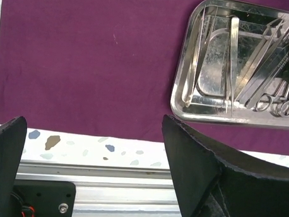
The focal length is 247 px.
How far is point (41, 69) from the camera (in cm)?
29.2
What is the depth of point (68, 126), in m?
0.32
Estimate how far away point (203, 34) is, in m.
0.31
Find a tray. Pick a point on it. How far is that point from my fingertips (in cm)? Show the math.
Where the fingertips would meet: pixel (94, 119), depth ≈ 14.8 cm
Tray: pixel (186, 108), depth ≈ 33.5 cm
Forward = object depth - fingertip depth = 33.5 - 14.8 = 18.7 cm
Right of the fingertips ≈ 11.5 cm
Down from the fingertips ≈ 1.6 cm
Total distance = sqrt(forward^2 + right^2 + down^2) = sqrt(18.7^2 + 11.5^2 + 1.6^2) = 22.0 cm
